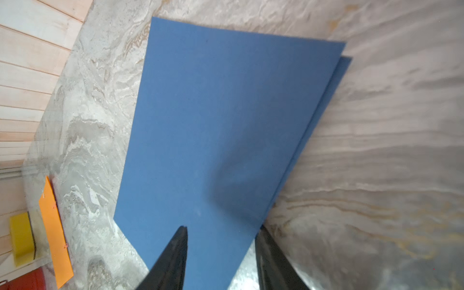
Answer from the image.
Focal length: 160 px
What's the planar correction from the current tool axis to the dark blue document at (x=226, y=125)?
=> right by 1 mm, up by 50 mm
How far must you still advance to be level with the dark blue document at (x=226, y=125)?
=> 36 mm
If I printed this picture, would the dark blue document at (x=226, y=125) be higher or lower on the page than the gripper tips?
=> higher
